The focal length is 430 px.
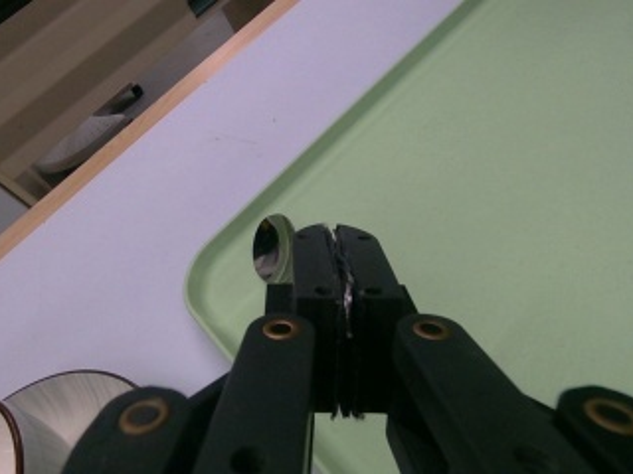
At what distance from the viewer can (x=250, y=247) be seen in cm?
24.9

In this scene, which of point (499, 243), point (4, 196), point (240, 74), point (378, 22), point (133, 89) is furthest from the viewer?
point (133, 89)

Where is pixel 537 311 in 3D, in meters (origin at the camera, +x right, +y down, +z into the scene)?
(0.085, 0.029, 0.172)

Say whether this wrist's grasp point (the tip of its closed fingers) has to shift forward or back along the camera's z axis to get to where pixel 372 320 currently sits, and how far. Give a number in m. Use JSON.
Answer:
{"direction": "back", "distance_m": 0.032}

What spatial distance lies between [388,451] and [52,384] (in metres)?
0.17

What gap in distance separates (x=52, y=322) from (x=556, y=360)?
0.955ft

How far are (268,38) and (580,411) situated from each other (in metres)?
0.43

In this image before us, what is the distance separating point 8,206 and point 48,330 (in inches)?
46.67

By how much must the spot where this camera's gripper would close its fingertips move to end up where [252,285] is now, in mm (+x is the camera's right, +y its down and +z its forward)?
(-37, 19, 118)

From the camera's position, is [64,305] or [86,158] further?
[86,158]

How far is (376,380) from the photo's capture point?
3.35 inches

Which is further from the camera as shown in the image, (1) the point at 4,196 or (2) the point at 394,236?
(1) the point at 4,196

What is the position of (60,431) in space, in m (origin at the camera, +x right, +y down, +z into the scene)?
(-0.127, 0.097, 0.203)

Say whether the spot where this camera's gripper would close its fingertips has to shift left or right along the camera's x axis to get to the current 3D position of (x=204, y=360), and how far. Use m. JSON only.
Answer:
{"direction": "left", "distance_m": 0.059}

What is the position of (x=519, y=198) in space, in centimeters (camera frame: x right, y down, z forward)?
(9.4, -1.8, 20.6)

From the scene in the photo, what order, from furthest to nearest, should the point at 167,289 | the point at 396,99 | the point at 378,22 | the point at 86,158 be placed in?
the point at 86,158
the point at 378,22
the point at 396,99
the point at 167,289

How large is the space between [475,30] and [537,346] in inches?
8.94

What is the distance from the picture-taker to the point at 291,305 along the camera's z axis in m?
0.09

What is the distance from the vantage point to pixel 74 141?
5.512ft

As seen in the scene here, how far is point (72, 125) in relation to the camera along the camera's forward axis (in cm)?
129.6

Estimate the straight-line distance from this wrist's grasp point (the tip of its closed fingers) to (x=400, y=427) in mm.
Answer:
48

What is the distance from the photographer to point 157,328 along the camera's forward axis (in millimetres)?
240

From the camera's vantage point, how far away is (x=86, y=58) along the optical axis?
4.121ft

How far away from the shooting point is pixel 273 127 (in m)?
0.32

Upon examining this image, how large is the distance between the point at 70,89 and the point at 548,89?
139.3 centimetres

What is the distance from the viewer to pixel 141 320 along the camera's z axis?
24.9 cm

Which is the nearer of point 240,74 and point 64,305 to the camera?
point 64,305
